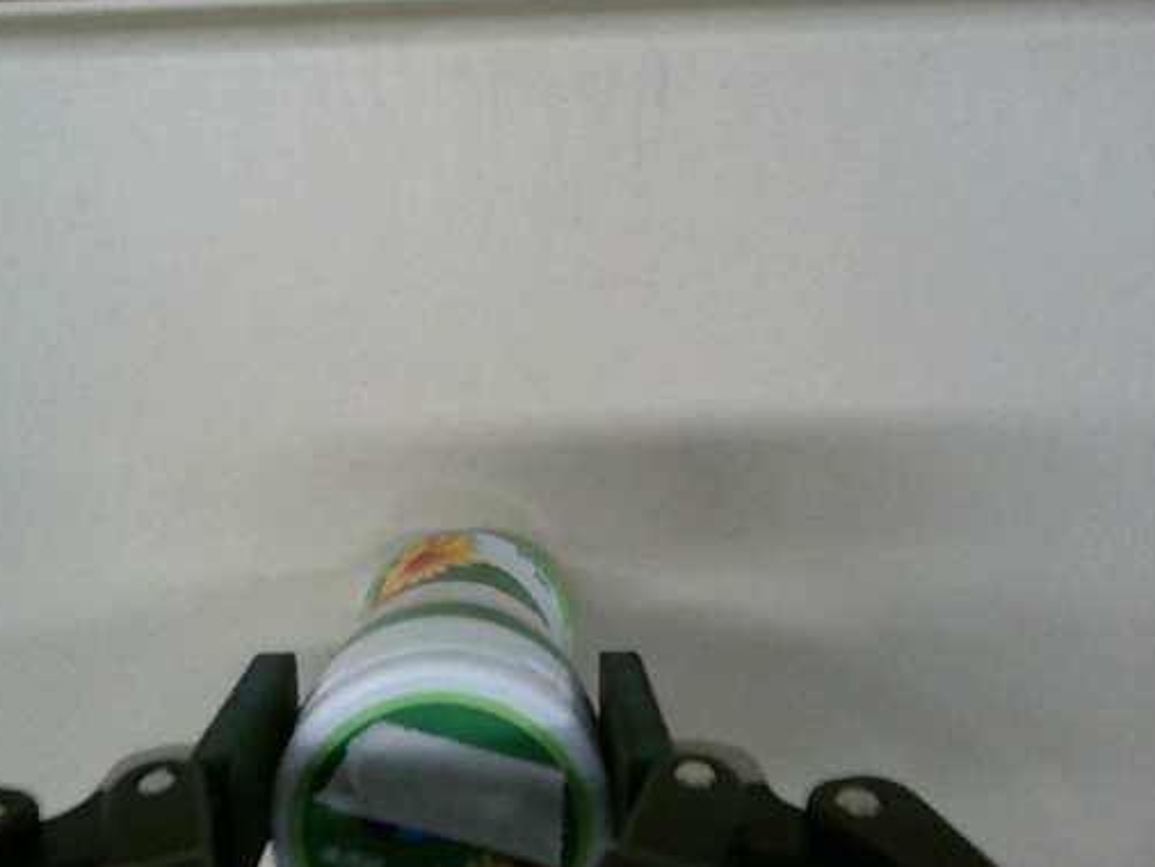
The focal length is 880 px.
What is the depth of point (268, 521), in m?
0.219
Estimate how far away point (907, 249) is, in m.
0.212
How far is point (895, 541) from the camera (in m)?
0.218
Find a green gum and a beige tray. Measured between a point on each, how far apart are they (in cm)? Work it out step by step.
Green gum: pixel (443, 804), depth ≈ 13.1 cm
Beige tray: pixel (108, 245), depth ≈ 21.4 cm
Gap across the image ≈ 13.1 cm
Depth gap = 21.4 − 13.1 = 8.3 cm
Straight-line distance = √(gap across the image² + depth gap²) = √(13.1² + 8.3²) = 15.5 cm
